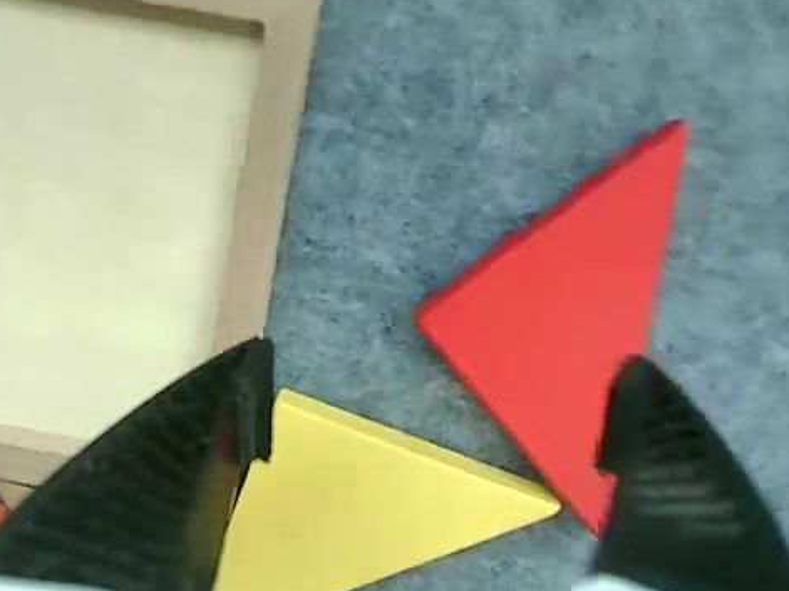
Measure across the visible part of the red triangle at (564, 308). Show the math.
True size ≈ 4.3 cm
Edge pixels: (453, 282), (648, 329)
Apparent size = sqrt((648 - 453)^2 + (329 - 282)^2) = 201 px
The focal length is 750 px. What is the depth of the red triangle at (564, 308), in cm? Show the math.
Depth = focal length * true size / apparent size = 750 * 4.3 / 201 = 16.0 cm
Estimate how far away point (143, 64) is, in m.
0.162
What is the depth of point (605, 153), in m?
0.162
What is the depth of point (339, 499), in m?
0.171
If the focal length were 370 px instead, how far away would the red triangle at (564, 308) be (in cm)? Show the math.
Depth = focal length * true size / apparent size = 370 * 4.3 / 201 = 7.9 cm
